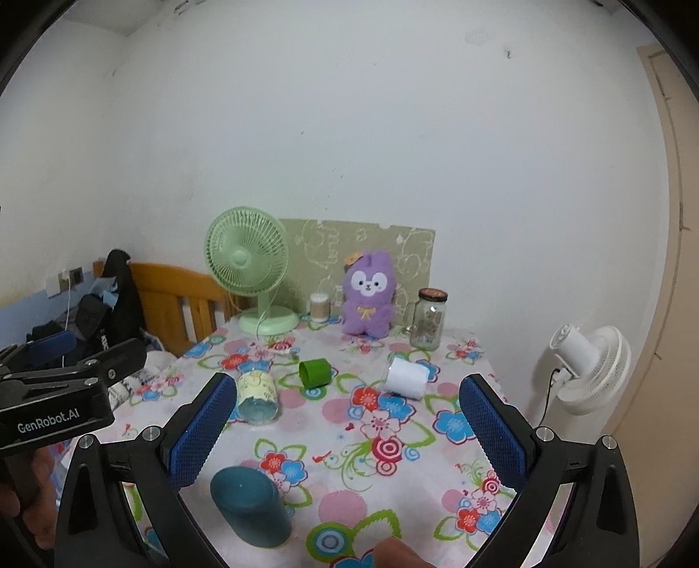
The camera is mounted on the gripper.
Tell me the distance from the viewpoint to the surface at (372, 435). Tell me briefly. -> About 37.7 cm from the camera.
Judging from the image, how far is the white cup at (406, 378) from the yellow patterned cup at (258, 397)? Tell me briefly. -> Close to 24.6 cm.
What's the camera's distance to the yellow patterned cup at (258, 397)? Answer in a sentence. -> The yellow patterned cup at (258, 397) sits about 36.2 cm away.
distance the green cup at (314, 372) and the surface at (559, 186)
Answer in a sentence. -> That's roughly 85.1 cm.
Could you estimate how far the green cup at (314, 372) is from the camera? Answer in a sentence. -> I'd say 46.8 cm.
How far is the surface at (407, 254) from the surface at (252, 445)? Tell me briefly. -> Just about 59.5 cm.
